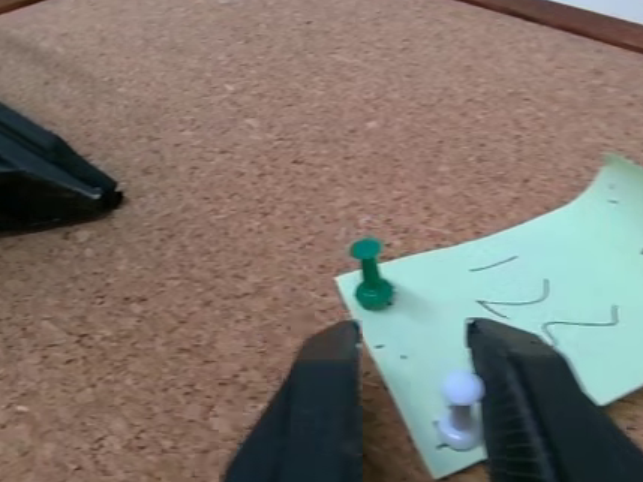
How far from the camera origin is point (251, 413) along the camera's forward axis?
4.09 inches

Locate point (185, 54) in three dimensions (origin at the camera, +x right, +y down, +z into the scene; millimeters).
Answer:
(-49, -67, 219)

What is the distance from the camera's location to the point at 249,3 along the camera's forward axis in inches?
9.97

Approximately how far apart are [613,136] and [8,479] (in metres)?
0.165

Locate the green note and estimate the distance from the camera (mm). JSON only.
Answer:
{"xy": [564, 310], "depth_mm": 116}

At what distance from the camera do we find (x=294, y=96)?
0.191 metres

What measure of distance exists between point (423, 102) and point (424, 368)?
0.333ft

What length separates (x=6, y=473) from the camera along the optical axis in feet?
0.322

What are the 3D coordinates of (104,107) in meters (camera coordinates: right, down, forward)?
(-0.069, -0.042, 0.193)

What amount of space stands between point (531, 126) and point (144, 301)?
0.117m

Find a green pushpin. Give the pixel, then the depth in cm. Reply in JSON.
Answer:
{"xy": [369, 273], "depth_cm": 11.7}

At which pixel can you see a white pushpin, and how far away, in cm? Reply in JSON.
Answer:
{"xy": [457, 407], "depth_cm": 9.1}

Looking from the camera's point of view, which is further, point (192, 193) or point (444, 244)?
point (192, 193)

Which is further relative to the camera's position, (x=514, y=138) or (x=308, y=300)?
(x=514, y=138)

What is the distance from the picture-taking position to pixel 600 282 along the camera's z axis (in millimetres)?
122

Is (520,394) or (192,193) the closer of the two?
(520,394)

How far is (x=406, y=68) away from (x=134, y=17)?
0.391 feet

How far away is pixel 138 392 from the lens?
4.29 inches

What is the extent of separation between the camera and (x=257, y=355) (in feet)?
0.373

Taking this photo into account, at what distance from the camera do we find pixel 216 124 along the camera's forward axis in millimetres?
180
